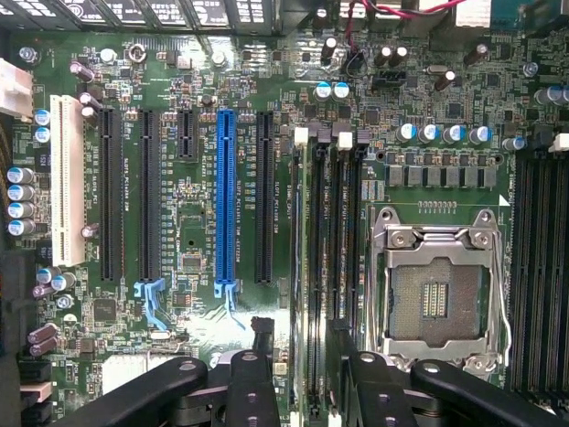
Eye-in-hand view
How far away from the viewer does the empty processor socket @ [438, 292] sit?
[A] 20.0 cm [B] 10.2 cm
[A]
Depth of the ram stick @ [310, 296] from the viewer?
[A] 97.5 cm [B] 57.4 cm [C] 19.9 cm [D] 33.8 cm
[C]
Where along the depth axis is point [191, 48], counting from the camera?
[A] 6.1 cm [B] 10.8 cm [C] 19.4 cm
[C]
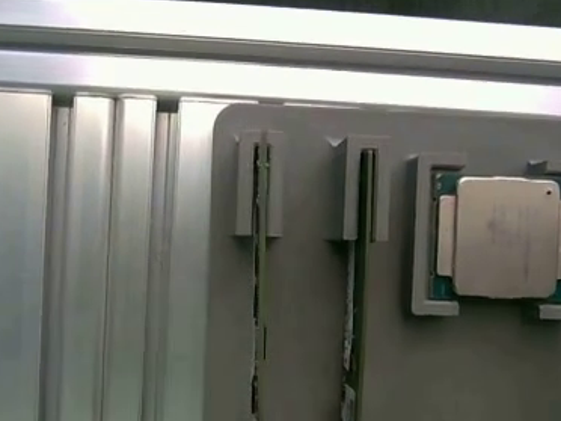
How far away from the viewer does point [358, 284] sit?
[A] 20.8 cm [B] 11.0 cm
[A]
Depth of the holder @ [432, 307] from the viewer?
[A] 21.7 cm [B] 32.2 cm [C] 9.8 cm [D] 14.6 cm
[A]
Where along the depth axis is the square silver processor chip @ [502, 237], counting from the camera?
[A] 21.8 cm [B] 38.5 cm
[A]
